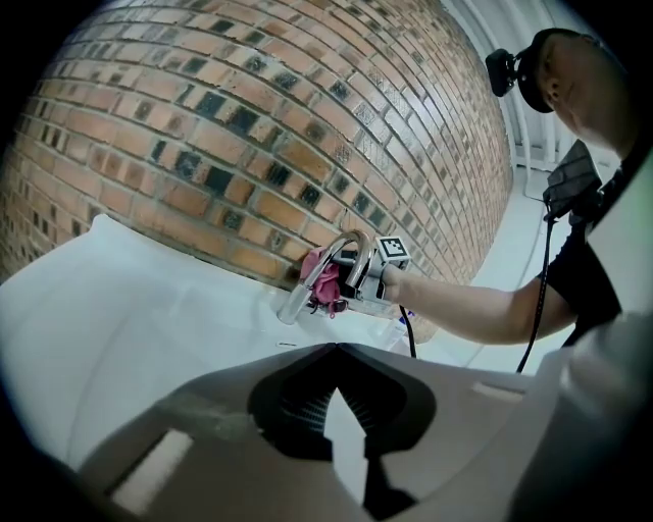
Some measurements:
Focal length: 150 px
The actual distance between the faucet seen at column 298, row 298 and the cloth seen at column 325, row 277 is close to 76 mm.
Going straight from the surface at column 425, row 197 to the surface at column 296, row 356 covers 575 mm.
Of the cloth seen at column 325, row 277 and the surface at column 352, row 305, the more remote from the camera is the surface at column 352, row 305.
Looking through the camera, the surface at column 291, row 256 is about 364 mm away.
